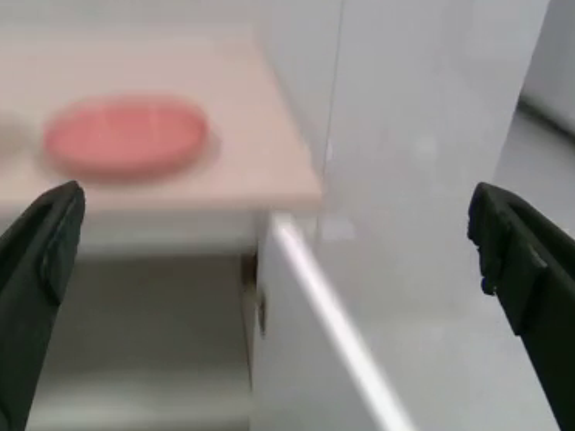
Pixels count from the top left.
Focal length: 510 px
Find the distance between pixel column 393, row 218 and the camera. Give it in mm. Maybe 1306 millimetres.
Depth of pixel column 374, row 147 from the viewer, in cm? Pixel column 374, row 147 sits about 115.6 centimetres away.
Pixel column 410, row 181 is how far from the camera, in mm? It's 1242 millimetres away.
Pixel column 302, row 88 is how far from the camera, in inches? The depth is 40.4 inches.
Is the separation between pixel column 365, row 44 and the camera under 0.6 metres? no
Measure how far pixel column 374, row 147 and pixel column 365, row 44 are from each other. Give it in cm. They're about 24.7 centimetres apart.
